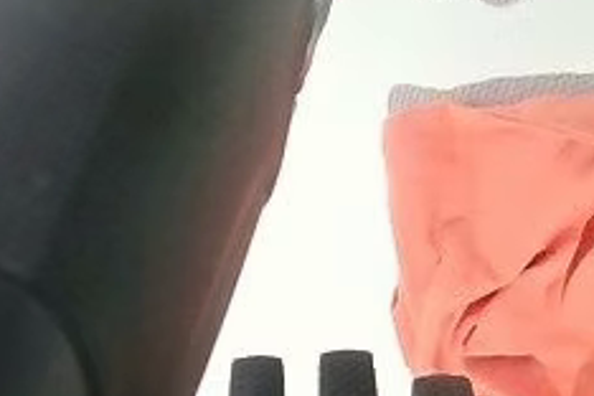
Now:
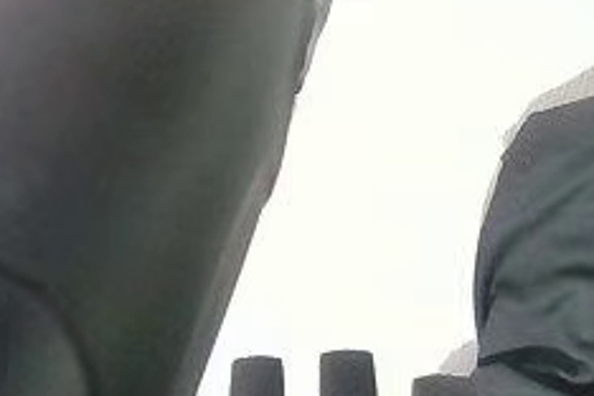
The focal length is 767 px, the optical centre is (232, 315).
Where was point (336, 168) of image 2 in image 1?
[309, 275]
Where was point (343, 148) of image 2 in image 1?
[316, 256]
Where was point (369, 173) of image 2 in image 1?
[342, 283]
